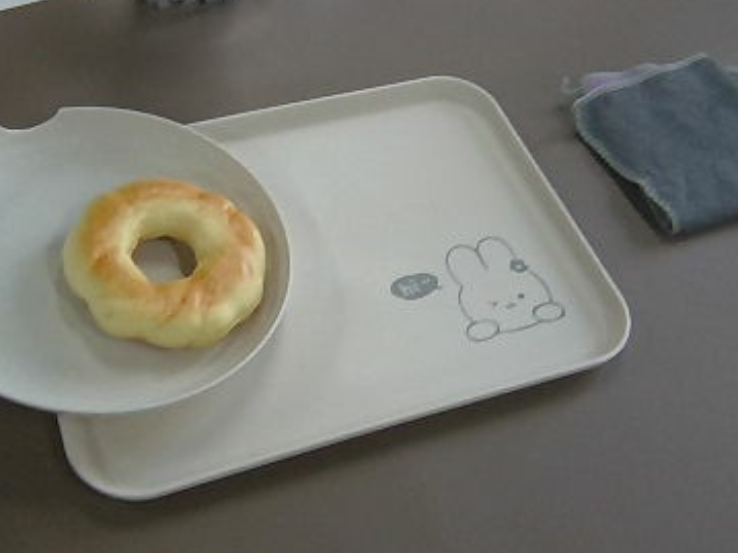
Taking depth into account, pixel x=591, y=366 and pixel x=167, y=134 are 0.277 m apart.
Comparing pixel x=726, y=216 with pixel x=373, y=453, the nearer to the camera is pixel x=373, y=453.
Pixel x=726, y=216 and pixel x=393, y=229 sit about 0.208 m from each other.
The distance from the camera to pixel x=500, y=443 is 0.501 m.
